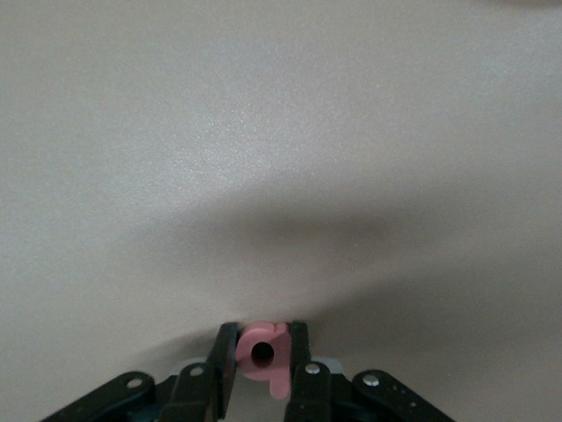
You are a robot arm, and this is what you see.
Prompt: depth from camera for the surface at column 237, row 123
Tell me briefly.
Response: 149 millimetres or so.

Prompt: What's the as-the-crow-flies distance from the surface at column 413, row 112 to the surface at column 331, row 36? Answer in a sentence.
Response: That's roughly 49 millimetres.

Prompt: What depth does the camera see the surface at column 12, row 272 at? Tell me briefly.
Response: Around 153 millimetres.

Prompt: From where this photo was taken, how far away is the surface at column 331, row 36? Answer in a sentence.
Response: The surface at column 331, row 36 sits about 147 millimetres away.

